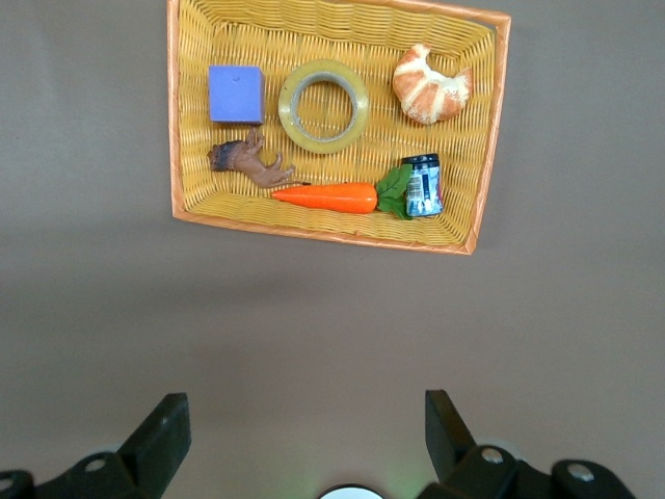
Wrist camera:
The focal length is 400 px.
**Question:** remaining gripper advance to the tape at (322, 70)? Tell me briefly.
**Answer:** Around 0.350m to go.

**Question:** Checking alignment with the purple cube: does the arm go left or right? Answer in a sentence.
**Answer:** For the purple cube, it's left.

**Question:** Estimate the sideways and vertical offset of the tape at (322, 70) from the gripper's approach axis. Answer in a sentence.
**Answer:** Go 0.001m left and 0.240m up.

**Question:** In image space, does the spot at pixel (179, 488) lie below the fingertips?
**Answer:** Yes.

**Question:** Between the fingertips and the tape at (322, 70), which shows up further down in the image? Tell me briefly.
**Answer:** The fingertips are further down in the image.

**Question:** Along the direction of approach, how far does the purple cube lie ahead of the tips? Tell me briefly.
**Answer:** Still 0.338m.

